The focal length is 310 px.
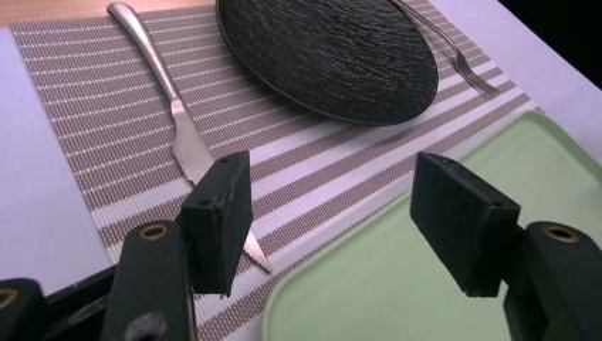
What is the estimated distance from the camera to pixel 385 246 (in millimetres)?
202

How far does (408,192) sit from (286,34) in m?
0.172

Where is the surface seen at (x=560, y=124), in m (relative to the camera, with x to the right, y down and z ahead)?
(0.281, -0.050, 0.331)

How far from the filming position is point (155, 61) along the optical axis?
221 millimetres

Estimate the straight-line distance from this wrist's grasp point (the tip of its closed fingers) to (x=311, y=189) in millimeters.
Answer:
100

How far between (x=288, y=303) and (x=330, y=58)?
8.17 inches

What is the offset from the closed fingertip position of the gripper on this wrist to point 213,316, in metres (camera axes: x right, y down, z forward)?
(-0.054, 0.071, 0.043)

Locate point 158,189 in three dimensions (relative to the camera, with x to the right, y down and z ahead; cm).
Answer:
(-8.3, 1.1, 17.9)

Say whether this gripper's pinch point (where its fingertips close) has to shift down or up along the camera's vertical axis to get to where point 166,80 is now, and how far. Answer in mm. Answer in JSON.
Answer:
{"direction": "up", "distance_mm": 66}

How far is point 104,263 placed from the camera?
0.152 meters

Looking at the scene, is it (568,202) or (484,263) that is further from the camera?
(568,202)

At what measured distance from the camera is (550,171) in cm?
30.2

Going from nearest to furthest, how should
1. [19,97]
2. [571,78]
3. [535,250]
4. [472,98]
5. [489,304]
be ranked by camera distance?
[535,250]
[19,97]
[489,304]
[472,98]
[571,78]

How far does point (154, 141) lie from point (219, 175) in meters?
0.130

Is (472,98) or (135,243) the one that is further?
(472,98)

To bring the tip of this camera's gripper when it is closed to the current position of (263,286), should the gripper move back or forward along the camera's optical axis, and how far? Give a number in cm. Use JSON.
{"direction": "forward", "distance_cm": 5.8}

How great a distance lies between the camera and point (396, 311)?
18.3cm

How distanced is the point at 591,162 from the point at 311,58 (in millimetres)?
309

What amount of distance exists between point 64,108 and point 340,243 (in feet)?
0.610

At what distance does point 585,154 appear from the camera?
31.9 cm

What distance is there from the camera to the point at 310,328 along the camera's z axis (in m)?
0.163

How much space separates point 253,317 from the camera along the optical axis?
160 mm

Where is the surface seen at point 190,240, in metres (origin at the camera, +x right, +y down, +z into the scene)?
(-0.026, 0.017, 0.073)

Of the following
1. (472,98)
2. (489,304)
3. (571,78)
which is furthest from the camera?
(571,78)

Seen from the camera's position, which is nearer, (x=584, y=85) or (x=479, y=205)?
(x=479, y=205)

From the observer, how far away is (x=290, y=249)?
185 mm

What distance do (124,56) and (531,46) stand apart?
1.737 feet
